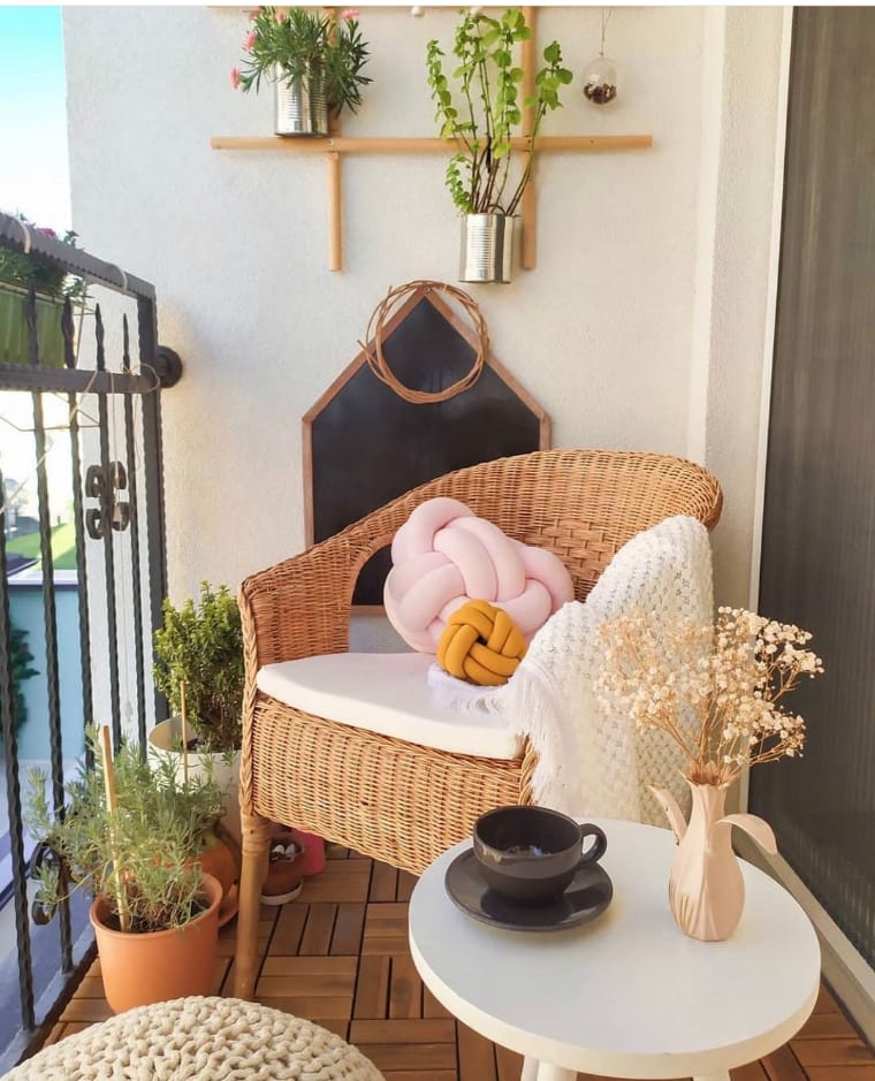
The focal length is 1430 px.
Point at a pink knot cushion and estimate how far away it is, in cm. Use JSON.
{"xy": [466, 573], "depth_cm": 247.8}
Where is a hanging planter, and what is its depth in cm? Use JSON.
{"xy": [491, 130], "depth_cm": 281.1}
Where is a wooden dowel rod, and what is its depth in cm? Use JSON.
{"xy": [427, 145], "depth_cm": 284.4}
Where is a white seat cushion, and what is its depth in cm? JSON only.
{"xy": [387, 701], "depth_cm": 223.2}
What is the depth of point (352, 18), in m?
2.77
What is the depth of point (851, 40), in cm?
240.7
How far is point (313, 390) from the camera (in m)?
2.98
